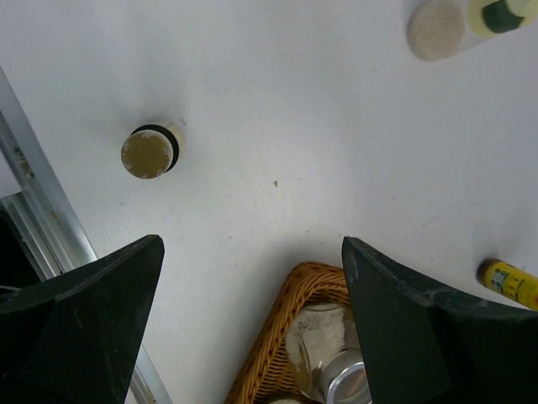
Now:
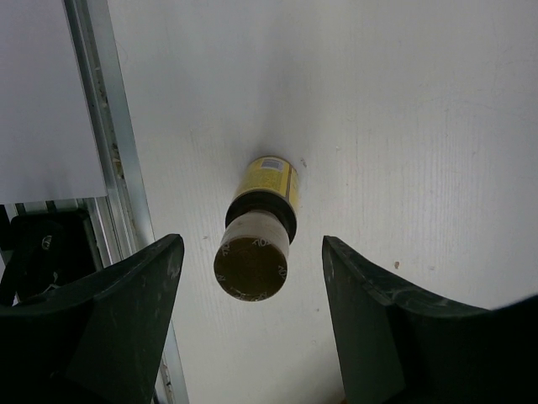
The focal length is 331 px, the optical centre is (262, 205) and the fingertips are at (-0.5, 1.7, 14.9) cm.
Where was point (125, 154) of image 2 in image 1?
[29, 152]
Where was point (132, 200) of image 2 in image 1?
[47, 193]
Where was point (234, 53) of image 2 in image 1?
[103, 47]
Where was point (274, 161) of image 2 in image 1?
[158, 121]
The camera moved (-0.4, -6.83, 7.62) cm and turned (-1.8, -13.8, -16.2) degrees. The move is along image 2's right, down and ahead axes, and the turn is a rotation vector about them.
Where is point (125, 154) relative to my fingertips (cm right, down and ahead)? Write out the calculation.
Match in image 1: (29, 152)
Lens distortion: small
Without the rotation = (29, 152) rotated by (1.8, 13.8, 16.2) degrees = (152, 102)
Shift in y = 102 - 154 = -52 px
Pixels from centre = 102 - 205 = -103 px
Depth = (focal length · move down - pixels from centre · move ahead) / shift = (331 · (-6.83) - (-103) · 7.62) / (-52) = (-2260.73 - (-784.86)) / (-52) = -1475.87 / (-52) = 28.4 cm
Right of the camera = (x - centre x) · depth / focal length = (125 - 262) · 28.4 / 331 = -11.8 cm
Down from the camera = (y - centre y) · depth / focal length = (154 - 205) · 28.4 / 331 = -4.4 cm
From the fingertips = (right, down, depth) - fingertips = (-11.8, -4.4, 28.4) - (-0.5, 1.7, 14.9) = (-11.3, -6.1, 13.5) cm
Would closing now pinch that exact spot? no
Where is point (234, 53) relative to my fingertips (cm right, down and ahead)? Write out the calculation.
Match in image 1: (103, 47)
Lens distortion: small
Without the rotation = (103, 47) rotated by (1.8, 13.8, 16.2) degrees = (237, 19)
Shift in y = 19 - 53 = -34 px
Pixels from centre = 19 - 205 = -186 px
Depth = (focal length · move down - pixels from centre · move ahead) / shift = (331 · (-6.83) - (-186) · 7.62) / (-34) = (-2260.73 - (-1417.32)) / (-34) = -843.41 / (-34) = 24.8 cm
Right of the camera = (x - centre x) · depth / focal length = (234 - 262) · 24.8 / 331 = -2.1 cm
Down from the camera = (y - centre y) · depth / focal length = (53 - 205) · 24.8 / 331 = -11.4 cm
From the fingertips = (right, down, depth) - fingertips = (-2.1, -11.4, 24.8) - (-0.5, 1.7, 14.9) = (-1.6, -13.1, 9.9) cm
Would closing now pinch that exact spot? no
